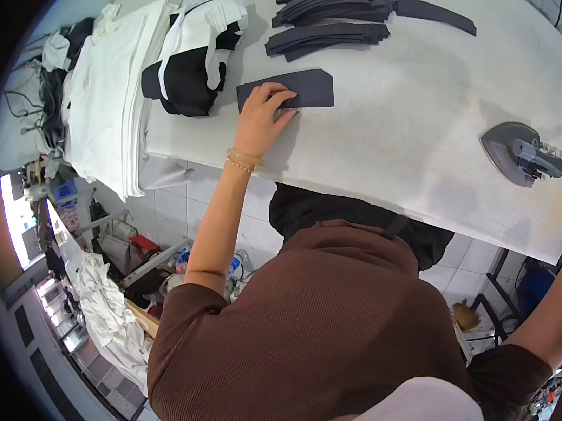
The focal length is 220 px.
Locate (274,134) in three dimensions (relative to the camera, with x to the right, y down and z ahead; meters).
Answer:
(-0.012, -0.122, 0.332)

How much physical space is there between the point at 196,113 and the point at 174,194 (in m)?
1.31

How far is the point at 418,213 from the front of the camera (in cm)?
34.9

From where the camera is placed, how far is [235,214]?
1.167ft

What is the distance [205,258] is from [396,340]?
0.30 m

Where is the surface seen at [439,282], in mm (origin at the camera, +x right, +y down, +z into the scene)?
(1033, 494, 1089)

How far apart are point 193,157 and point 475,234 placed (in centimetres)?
64.0

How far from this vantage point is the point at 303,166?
0.39 metres

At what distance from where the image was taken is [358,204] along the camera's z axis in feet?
1.27

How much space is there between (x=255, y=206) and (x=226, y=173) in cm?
97.1

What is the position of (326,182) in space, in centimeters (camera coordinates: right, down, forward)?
(8.2, -5.1, 38.8)

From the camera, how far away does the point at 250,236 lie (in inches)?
54.66

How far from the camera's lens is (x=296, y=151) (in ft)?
1.26

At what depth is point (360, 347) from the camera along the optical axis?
0.478 feet

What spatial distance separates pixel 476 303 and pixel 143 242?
290.5 cm

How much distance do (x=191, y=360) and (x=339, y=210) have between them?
0.34 m

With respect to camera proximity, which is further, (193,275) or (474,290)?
(474,290)

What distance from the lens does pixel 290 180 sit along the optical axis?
408mm

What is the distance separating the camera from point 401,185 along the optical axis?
34.5cm

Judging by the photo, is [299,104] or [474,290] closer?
[299,104]

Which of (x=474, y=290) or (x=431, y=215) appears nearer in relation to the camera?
(x=431, y=215)
